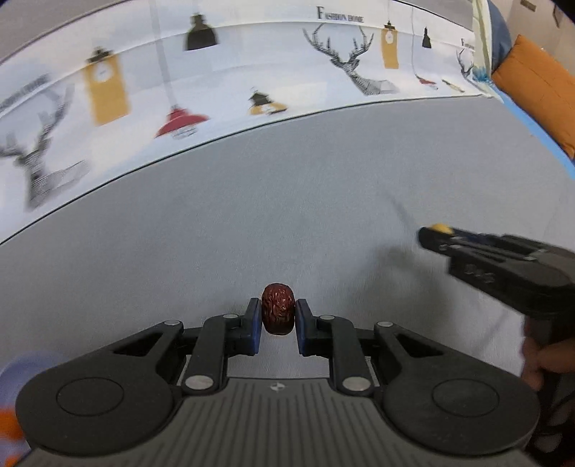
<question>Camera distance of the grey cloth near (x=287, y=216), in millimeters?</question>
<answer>270 mm.</answer>
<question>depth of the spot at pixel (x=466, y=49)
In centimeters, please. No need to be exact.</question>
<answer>57 cm.</answer>
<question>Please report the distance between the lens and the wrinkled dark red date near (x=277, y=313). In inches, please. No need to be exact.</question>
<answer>5 in.</answer>
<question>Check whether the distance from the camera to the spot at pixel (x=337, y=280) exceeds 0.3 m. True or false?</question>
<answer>False.</answer>
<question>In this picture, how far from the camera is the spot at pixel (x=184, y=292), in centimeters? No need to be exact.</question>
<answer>22 cm.</answer>
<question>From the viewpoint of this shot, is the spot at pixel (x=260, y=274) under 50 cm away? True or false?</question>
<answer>True.</answer>
